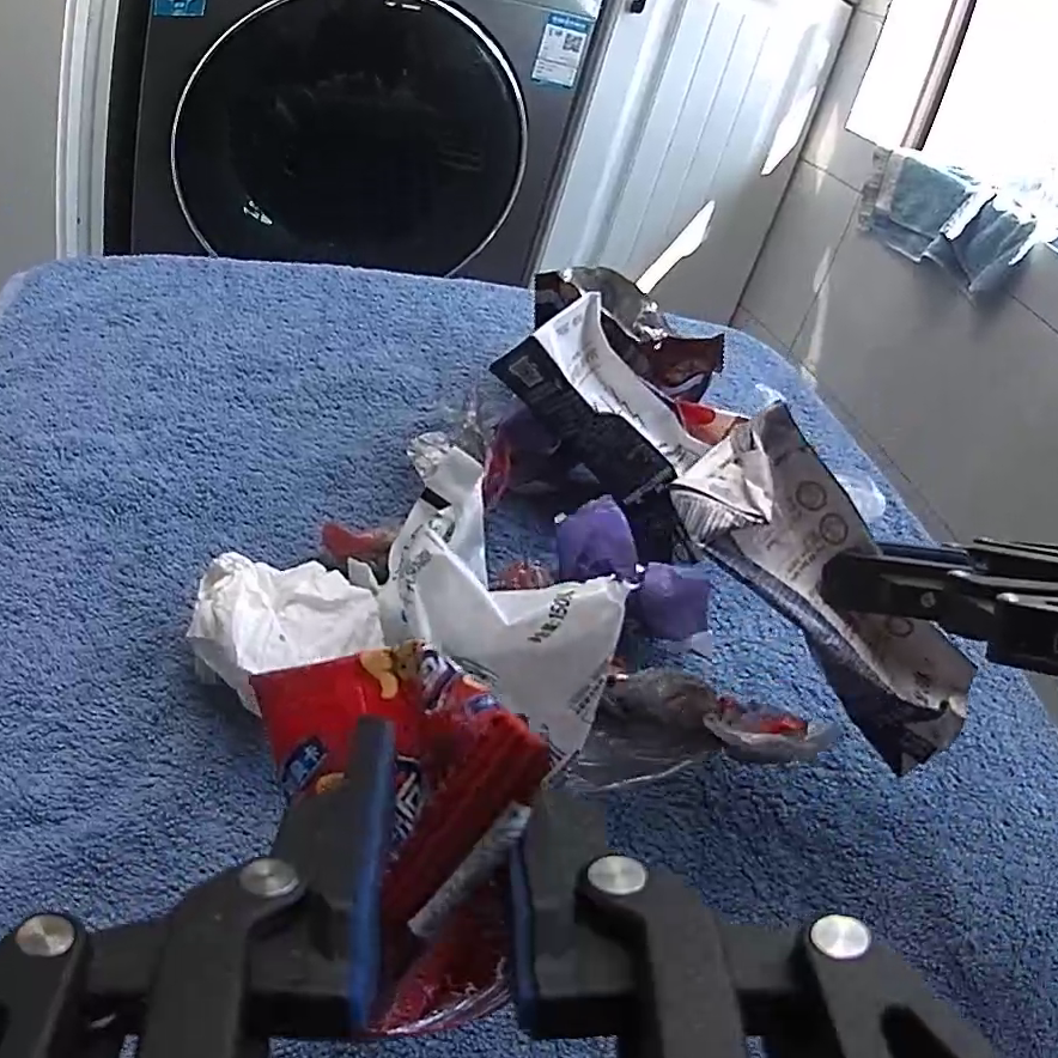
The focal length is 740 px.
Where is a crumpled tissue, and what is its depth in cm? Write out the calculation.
Pixel: (274, 610)
Edge pixels: (195, 657), (346, 578)
Size in pixels = sqrt((346 - 195)^2 + (657 - 578)^2) = 170 px
Actual size: about 5.6 cm
Depth = focal length * actual size / size in pixels = 740 * 5.6 / 170 = 24.4 cm
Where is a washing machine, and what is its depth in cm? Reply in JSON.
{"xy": [345, 96], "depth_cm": 82.7}
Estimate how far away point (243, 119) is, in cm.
82.2
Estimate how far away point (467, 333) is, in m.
0.46
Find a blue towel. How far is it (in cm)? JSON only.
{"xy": [34, 576], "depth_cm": 25.0}
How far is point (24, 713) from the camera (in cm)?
20.9
